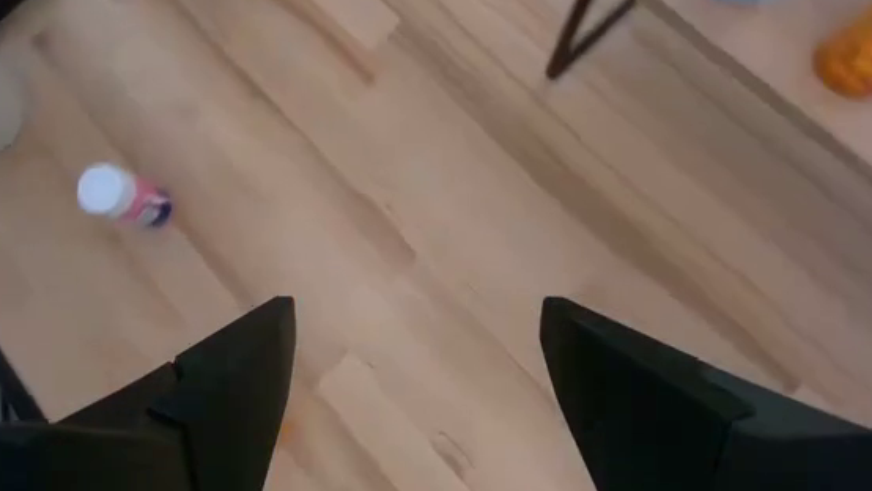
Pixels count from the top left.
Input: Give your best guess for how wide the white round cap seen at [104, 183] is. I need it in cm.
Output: 4.0 centimetres
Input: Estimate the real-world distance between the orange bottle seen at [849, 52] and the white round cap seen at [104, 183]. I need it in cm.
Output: 45.6 centimetres
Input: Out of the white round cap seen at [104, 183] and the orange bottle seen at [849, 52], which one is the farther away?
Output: the white round cap
